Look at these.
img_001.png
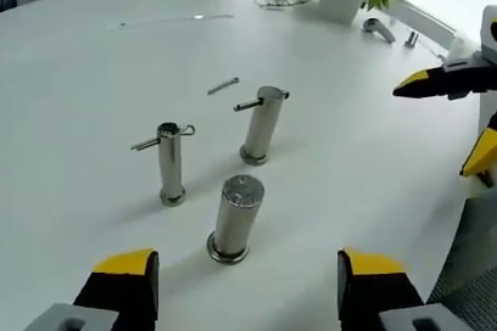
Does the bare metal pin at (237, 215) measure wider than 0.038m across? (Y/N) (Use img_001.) N.
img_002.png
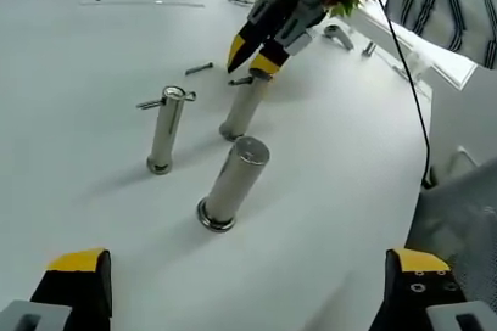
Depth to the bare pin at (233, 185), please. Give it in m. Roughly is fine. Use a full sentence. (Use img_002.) From where the picture was taken, the bare pin at (233, 185) is about 0.14m away.
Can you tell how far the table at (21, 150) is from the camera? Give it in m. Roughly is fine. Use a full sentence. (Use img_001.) From the lens, the table at (21, 150) is about 0.18m away.
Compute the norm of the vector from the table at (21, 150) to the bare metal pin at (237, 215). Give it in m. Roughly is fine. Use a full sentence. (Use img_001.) Measured point to point, the table at (21, 150) and the bare metal pin at (237, 215) are 0.21m apart.
